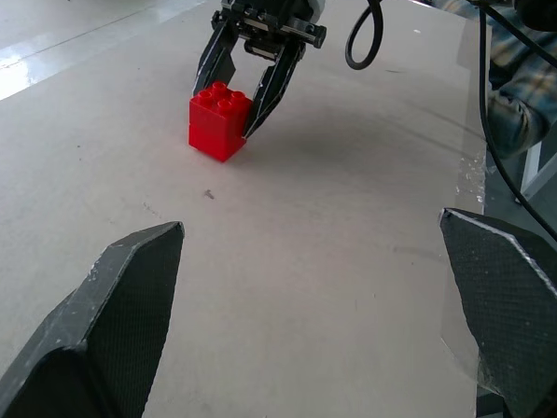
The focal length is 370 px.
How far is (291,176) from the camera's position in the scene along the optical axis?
25.2 cm

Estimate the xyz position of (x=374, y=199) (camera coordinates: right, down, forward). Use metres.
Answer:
(0.066, -0.007, 0.252)

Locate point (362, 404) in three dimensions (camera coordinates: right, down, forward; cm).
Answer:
(3.7, 8.6, 16.0)

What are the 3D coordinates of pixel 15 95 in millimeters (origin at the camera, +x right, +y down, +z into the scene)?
(-187, -81, 259)

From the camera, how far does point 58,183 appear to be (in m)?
0.213

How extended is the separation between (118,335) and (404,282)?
176mm

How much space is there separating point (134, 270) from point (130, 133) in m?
0.208

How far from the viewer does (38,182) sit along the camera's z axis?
0.211 m

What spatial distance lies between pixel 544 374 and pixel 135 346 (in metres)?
0.074

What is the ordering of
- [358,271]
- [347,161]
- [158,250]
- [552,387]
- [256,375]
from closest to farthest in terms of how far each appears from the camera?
[552,387] → [158,250] → [256,375] → [358,271] → [347,161]

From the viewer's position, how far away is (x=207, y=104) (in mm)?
234

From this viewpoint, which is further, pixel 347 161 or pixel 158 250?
pixel 347 161

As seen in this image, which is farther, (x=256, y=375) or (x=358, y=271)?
(x=358, y=271)

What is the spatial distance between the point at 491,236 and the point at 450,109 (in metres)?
0.319

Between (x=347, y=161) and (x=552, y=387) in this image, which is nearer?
(x=552, y=387)

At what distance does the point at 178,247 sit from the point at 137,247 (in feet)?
0.082

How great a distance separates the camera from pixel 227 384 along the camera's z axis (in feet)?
0.513

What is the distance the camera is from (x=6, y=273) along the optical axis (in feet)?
0.562

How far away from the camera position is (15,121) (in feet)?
0.790

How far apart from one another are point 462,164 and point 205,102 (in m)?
0.207

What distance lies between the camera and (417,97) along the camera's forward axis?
36.2 cm

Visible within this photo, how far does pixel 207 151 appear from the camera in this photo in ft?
0.823

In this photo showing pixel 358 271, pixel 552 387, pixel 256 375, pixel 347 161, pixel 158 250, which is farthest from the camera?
pixel 347 161
